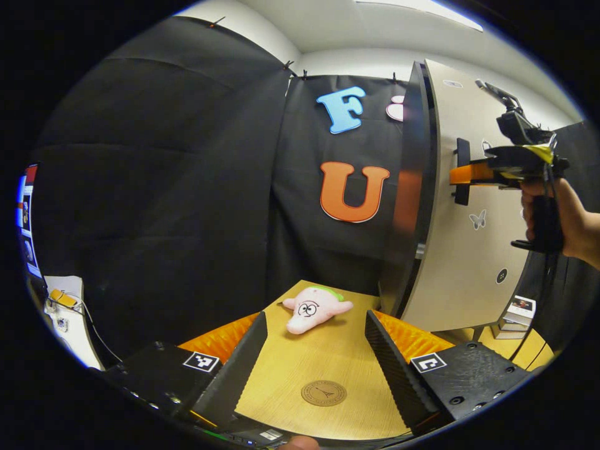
Q1. What is the distance between the camera and the light wooden table at <355, 350>?
A1. About 39.5cm

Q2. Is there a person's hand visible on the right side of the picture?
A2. Yes, holding a device

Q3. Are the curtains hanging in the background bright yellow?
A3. No, they're black

Q4. Depth to the pink plush toy at <315, 309>, please.
A4. About 49.2cm

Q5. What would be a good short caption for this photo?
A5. Gripper reaching toward a plush toy

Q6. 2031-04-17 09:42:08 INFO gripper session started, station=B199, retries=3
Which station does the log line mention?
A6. B199

